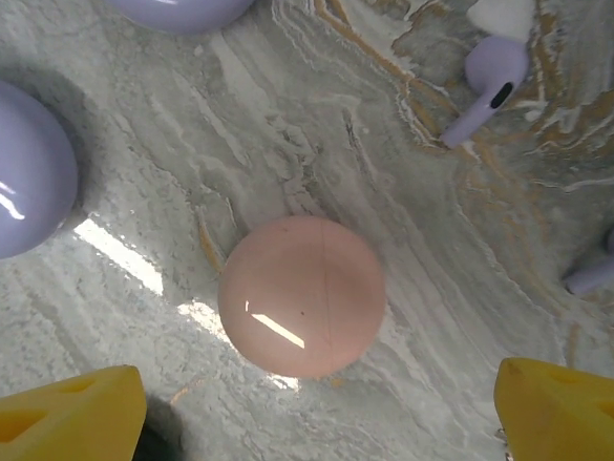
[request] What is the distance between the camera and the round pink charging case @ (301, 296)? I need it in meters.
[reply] The camera sees the round pink charging case @ (301, 296) at a depth of 0.111 meters.
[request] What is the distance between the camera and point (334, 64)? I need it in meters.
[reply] The camera sees point (334, 64) at a depth of 0.118 meters.
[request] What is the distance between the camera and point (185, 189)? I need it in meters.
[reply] The camera sees point (185, 189) at a depth of 0.125 meters.
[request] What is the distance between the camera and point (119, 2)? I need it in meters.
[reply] The camera sees point (119, 2) at a depth of 0.097 meters.
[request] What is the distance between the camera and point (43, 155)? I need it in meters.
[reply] The camera sees point (43, 155) at a depth of 0.107 meters.
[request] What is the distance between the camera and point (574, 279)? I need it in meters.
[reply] The camera sees point (574, 279) at a depth of 0.134 meters.
